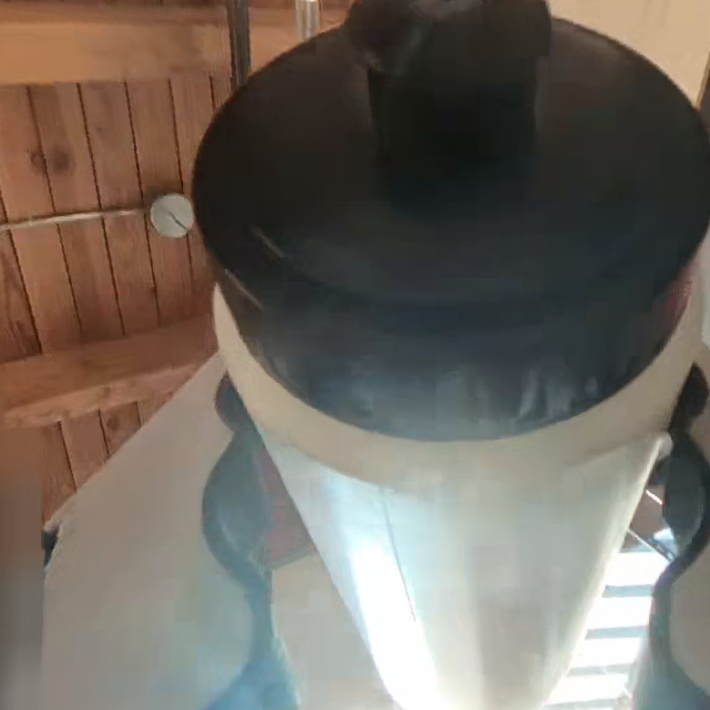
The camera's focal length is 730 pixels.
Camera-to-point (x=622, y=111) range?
approx. 9.1 cm
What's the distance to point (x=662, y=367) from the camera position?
approx. 9.4 cm
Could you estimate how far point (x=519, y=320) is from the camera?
approx. 8.0 cm
